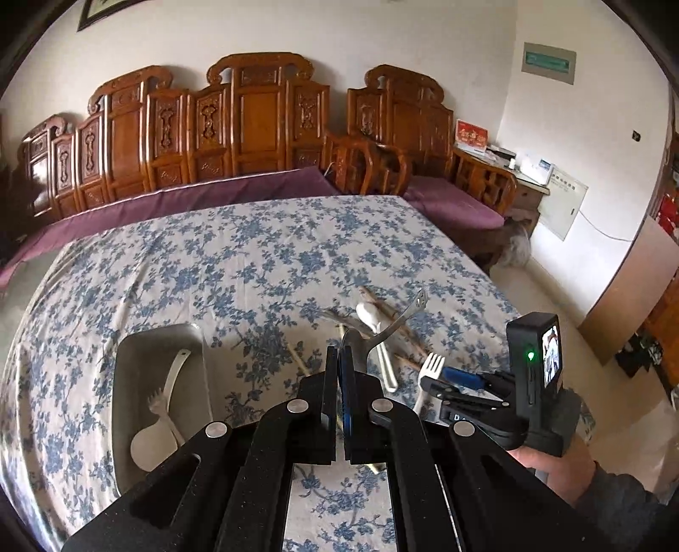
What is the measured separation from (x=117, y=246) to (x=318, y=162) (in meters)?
1.031

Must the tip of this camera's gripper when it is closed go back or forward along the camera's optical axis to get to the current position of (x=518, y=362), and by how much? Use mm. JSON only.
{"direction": "forward", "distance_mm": 30}

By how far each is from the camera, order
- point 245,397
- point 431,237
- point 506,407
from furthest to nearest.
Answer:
point 431,237 > point 245,397 > point 506,407

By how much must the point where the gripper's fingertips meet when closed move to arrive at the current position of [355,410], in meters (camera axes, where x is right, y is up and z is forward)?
(0.006, -0.006, -0.049)

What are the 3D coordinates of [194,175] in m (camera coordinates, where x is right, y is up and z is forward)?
(-0.701, 0.550, 1.040)

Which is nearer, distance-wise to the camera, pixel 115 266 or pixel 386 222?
pixel 115 266

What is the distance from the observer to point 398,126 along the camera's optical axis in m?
1.231

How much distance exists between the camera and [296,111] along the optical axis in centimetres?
105.1

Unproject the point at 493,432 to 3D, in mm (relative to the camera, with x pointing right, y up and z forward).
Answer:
(123, -114, 157)

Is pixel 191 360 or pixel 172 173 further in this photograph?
pixel 172 173

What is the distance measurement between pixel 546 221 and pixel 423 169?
3.072 feet

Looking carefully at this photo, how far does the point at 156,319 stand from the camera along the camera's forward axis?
330 millimetres

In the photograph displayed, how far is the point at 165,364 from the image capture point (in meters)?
0.277

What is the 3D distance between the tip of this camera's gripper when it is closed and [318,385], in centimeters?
3.6

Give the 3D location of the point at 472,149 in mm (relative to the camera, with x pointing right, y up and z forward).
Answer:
(885, 926, 1394)

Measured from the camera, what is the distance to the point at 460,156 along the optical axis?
1302 mm

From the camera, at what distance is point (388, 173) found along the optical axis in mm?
922

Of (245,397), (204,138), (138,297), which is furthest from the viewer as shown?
(204,138)

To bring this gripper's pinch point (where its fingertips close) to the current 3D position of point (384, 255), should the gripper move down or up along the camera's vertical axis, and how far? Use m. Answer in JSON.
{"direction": "up", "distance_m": 0.101}

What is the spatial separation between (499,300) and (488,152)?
151.8 centimetres

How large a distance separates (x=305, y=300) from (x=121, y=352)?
27.8 cm

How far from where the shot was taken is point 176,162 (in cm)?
96.8

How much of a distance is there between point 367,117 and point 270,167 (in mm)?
585

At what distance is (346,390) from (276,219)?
1.796 ft

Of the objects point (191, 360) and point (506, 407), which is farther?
point (191, 360)

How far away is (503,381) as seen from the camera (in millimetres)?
232

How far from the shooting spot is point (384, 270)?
1.562 ft
